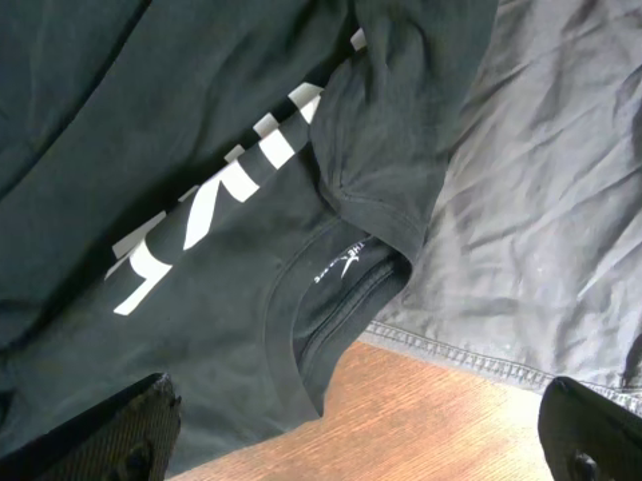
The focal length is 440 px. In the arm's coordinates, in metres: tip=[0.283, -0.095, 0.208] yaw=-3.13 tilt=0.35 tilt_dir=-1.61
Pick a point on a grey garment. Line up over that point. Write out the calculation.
Grey garment: at (603, 189)
Going straight down, the gripper lands at: (354, 265)
Offset right in the image: about 0.172 m
Offset up in the image: about 0.054 m
Image right, in the arm's axes = (cos(yaw), sin(yaw)) = (cos(-3.13), sin(-3.13)) = (-1.000, -0.012)
Image up, in the arm's axes = (-sin(yaw), cos(yaw)) = (0.012, -1.000)
Move = offset right * image right + offset up * image up = 0.172 * (-1.000, -0.012) + 0.054 * (0.012, -1.000) = (-0.171, -0.056) m
New position = tip + move = (0.283, -0.095) + (-0.171, -0.056) = (0.112, -0.151) m
Distance to move = sqrt((-0.171)^2 + (-0.056)^2) = 0.180 m
Lined up before moving (within 0.02 m)? 0.180 >= 0.02, so no
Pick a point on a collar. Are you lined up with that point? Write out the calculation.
Collar: at (337, 301)
Going straight down, the gripper lands at: (354, 265)
Offset right in the image: about -0.011 m
Offset up in the image: about -0.026 m
Image right, in the arm's axes = (cos(yaw), sin(yaw)) = (cos(-3.13), sin(-3.13)) = (-1.000, -0.012)
Image up, in the arm's axes = (-sin(yaw), cos(yaw)) = (0.012, -1.000)
Move = offset right * image right + offset up * image up = -0.011 * (-1.000, -0.012) + (-0.026) * (0.012, -1.000) = (0.011, 0.026) m
New position = tip + move = (0.283, -0.095) + (0.011, 0.026) = (0.294, -0.069) m
Distance to move = sqrt(0.011^2 + 0.026^2) = 0.028 m
Lined up (within 0.02 m)? 0.028 >= 0.02, so no
